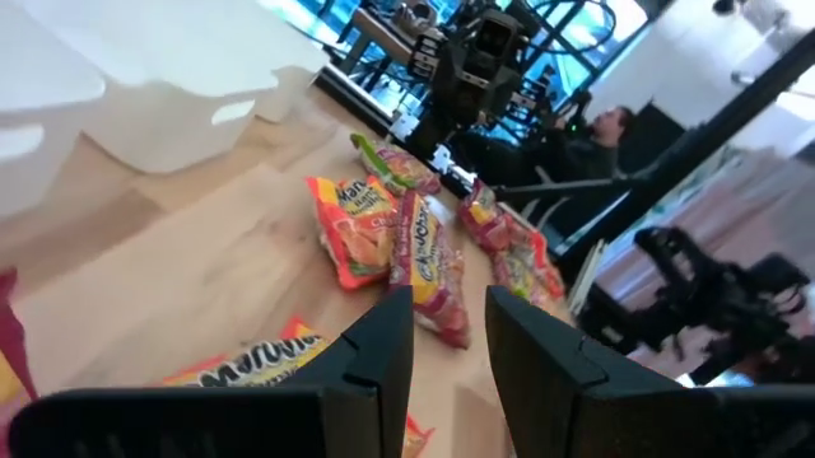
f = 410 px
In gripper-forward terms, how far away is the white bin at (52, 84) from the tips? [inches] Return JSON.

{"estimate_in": 4.4}

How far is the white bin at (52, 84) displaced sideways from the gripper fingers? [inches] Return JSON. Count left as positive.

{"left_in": 7.2}

